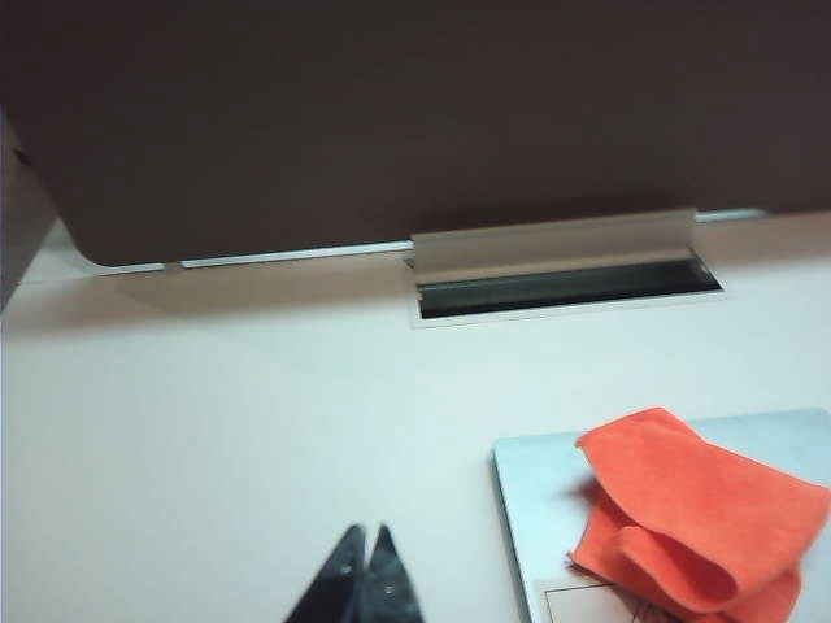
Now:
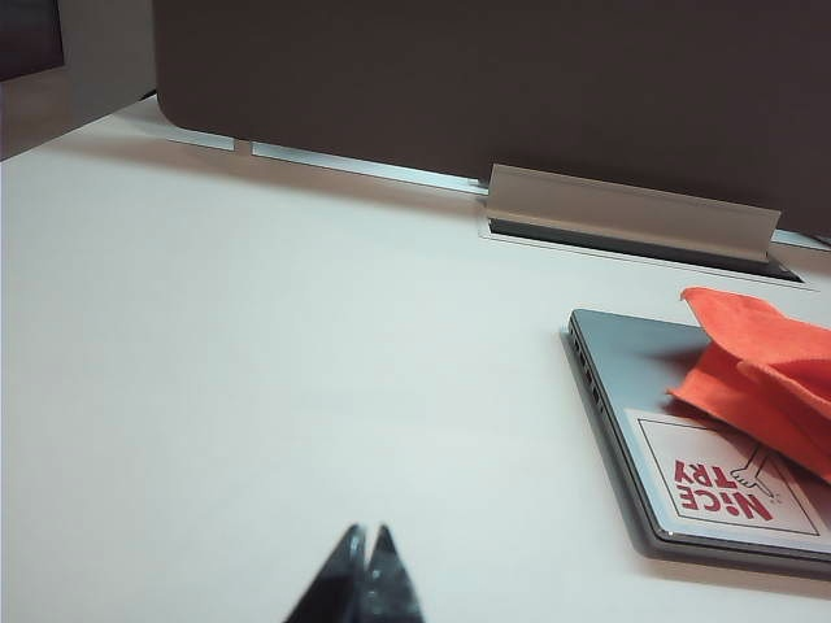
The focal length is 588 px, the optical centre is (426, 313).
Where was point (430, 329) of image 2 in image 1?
[371, 498]
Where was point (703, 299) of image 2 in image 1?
[596, 440]
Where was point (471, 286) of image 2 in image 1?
[405, 416]
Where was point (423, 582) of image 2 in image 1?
out of view
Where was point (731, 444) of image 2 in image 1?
[620, 600]
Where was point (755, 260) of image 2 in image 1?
[679, 259]
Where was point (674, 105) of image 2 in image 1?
[573, 144]
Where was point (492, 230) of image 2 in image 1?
[422, 312]
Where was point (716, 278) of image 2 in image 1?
[634, 314]
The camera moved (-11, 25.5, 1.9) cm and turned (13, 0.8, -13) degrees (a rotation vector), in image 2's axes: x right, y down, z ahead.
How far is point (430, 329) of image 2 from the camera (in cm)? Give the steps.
In image 1: (371, 498)
Lens distortion: small
Corrected for the turn = (371, 498) rotated by (-13, -0.8, 13) degrees = (296, 637)
Shift in y = 637 − 329 = 308 px
Pixels from centre = 637 − 313 = 324 px
Depth = (focal length × move down − pixels from centre × move ahead) ÷ shift = (588 × 25.5 − 324 × 1.9) ÷ 308 = (14994 − 615.6) ÷ 308 = 14378.4 ÷ 308 = 46.7 cm
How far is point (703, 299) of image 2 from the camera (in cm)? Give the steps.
In image 1: (596, 440)
Lens distortion: small
Corrected for the turn = (596, 440) rotated by (-13, -0.8, 13) degrees = (550, 626)
Shift in y = 626 − 299 = 327 px
Pixels from centre = 626 − 313 = 313 px
Depth = (focal length × move down − pixels from centre × move ahead) ÷ shift = (588 × 25.5 − 313 × 1.9) ÷ 327 = (14994 − 594.7) ÷ 327 = 14399.3 ÷ 327 = 44.0 cm
